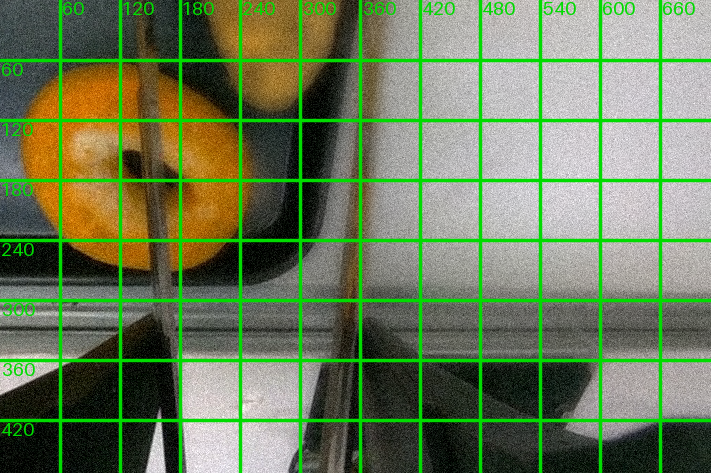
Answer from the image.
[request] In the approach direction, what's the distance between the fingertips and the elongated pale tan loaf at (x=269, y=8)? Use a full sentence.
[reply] The forward offset of the elongated pale tan loaf at (x=269, y=8) from the gripper's fingertips along the approach axis is 4.6 inches.
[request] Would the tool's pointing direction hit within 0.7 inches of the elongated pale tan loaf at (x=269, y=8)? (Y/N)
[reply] N
